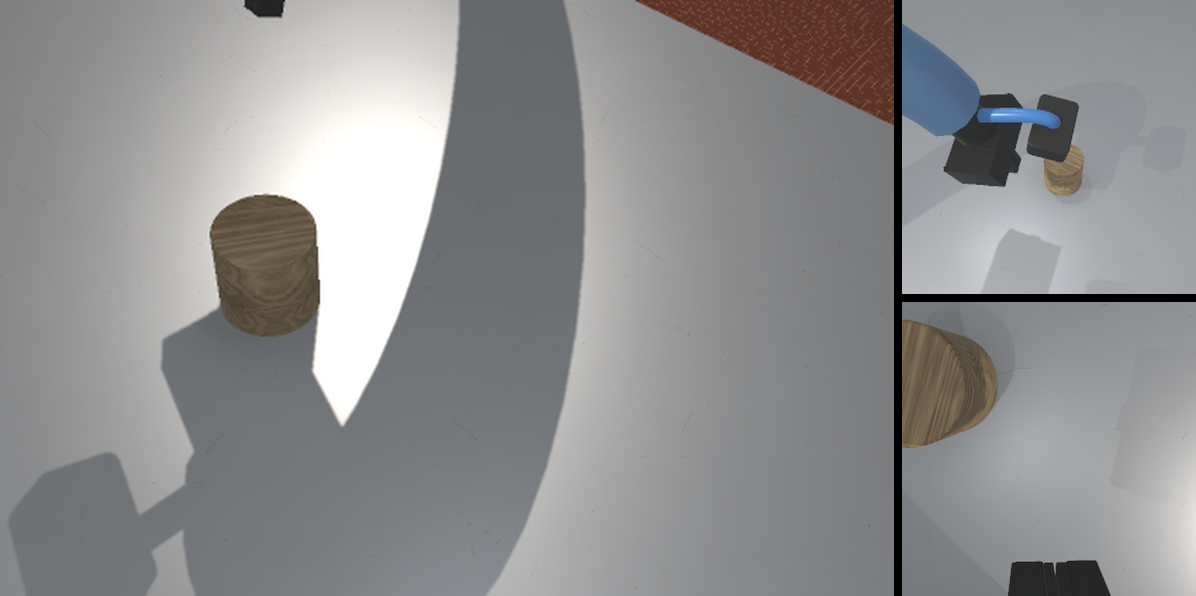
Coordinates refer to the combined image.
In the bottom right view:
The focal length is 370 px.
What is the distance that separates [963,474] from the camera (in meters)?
0.245

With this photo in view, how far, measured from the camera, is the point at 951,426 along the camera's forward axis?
0.176m

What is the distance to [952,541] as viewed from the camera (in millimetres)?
255

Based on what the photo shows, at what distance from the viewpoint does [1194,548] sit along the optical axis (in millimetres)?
233

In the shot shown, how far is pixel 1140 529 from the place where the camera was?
0.774 feet

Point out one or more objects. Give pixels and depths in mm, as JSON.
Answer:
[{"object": "cylinder", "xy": [920, 383], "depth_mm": 174}]

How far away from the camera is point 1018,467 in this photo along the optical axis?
0.239 metres

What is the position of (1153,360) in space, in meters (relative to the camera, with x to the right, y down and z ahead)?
(0.059, -0.050, 0.217)

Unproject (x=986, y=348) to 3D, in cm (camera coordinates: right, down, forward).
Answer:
(-3.9, -6.2, 22.8)

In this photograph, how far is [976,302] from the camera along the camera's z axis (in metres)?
0.224

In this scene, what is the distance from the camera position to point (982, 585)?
0.258 metres
